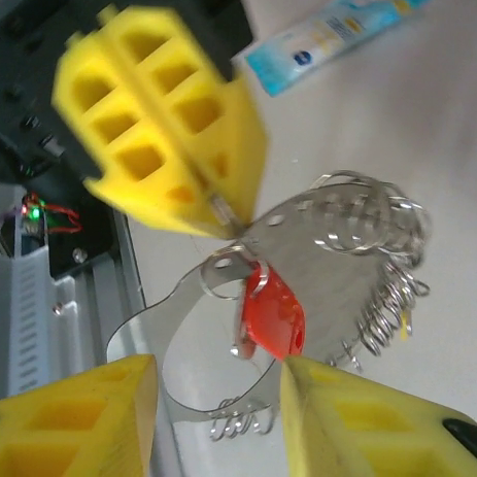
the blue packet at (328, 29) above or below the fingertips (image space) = above
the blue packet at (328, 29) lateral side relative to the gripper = right
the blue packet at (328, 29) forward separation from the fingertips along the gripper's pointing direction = 15.7 in
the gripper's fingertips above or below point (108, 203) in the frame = below
